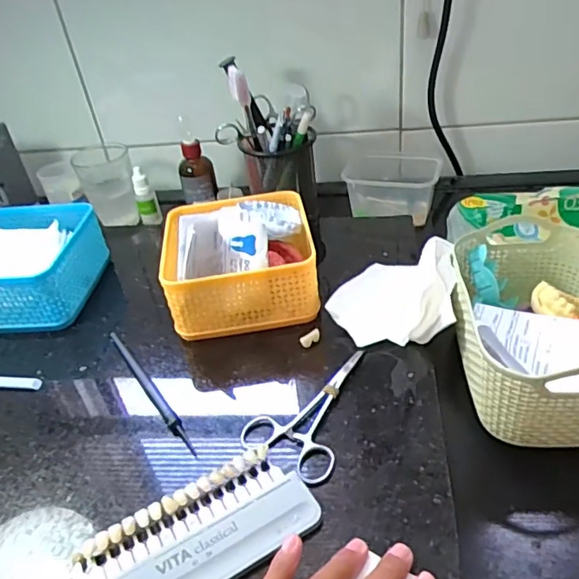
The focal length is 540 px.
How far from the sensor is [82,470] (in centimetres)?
37.8

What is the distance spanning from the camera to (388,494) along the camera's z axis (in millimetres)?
339

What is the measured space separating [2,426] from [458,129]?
0.589m

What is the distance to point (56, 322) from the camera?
49.3cm

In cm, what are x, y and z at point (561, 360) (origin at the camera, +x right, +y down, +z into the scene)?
(18.0, 4.7, 35.9)

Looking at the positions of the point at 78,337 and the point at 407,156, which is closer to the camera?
the point at 78,337

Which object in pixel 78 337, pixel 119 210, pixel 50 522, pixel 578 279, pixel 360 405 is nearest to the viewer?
pixel 50 522

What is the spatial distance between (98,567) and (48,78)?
3.340 ft

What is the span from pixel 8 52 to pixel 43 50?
97 mm

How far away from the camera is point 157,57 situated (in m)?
0.825

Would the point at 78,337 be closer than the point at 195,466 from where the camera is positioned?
No

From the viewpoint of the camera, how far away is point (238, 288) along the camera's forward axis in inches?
17.45

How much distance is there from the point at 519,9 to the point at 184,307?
1.684 ft

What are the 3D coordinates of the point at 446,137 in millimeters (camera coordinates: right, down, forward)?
(195, -190, 674)

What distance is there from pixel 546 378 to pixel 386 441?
112 millimetres

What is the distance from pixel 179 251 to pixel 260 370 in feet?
0.382

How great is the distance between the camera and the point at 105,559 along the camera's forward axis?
320 millimetres

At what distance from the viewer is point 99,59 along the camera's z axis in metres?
0.726

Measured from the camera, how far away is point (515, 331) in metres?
0.389

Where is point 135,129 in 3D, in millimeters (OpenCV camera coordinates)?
(-226, -234, 794)

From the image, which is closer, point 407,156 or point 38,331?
point 38,331

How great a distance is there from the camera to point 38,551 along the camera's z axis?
332 millimetres

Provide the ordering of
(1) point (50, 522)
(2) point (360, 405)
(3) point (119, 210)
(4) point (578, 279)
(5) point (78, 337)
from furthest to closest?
(3) point (119, 210)
(5) point (78, 337)
(4) point (578, 279)
(2) point (360, 405)
(1) point (50, 522)
